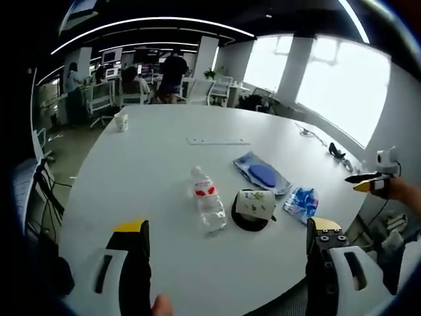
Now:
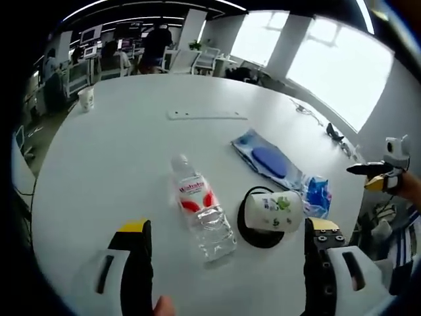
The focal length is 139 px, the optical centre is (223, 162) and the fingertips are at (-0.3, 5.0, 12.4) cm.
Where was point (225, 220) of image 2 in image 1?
[220, 204]
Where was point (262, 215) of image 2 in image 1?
[244, 202]
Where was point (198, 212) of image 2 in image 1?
[205, 196]
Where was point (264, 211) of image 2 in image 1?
[245, 200]
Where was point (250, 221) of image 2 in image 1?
[237, 208]
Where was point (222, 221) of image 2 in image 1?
[219, 204]
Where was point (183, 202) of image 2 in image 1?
[197, 191]
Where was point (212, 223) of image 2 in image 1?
[213, 205]
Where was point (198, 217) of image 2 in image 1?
[205, 200]
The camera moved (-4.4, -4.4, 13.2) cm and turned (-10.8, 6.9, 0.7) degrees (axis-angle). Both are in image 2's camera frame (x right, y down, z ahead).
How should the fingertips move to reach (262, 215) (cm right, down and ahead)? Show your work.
Same point in image 1: (244, 202)
Lens distortion: small
With the camera's turn undone = (244, 202) rotated by (10.8, -6.9, -0.7) degrees = (227, 174)
Shift in y = 174 - 215 = -41 px
Pixels from centre = 174 - 162 = 12 px
Depth = (focal length * move down - pixels from centre * move ahead) / shift = (139 * (-4.4) - 12 * 13.2) / (-41) = (-611.6 - 158.4) / (-41) = -770 / (-41) = 18.8 cm
Right of the camera ~ 5.8 cm
Down from the camera ~ 7.8 cm
Offset = (right, down, depth) - fingertips = (5.8, 7.8, 18.8) - (-0.3, 5.0, 12.4) = (6.1, 2.8, 6.4) cm
Between the fingers? no
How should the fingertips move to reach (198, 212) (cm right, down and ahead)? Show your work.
Same point in image 1: (205, 196)
Lens distortion: small
With the camera's turn undone = (205, 196) rotated by (10.8, -6.9, -0.7) degrees = (189, 170)
Shift in y = 170 - 212 = -42 px
Pixels from centre = 170 - 162 = 8 px
Depth = (focal length * move down - pixels from centre * move ahead) / shift = (139 * (-4.4) - 8 * 13.2) / (-42) = (-611.6 - 105.6) / (-42) = -717.2 / (-42) = 17.1 cm
Right of the camera ~ -3.3 cm
Down from the camera ~ 6.6 cm
Offset = (right, down, depth) - fingertips = (-3.3, 6.6, 17.1) - (-0.3, 5.0, 12.4) = (-3.0, 1.6, 4.7) cm
Between the fingers? no
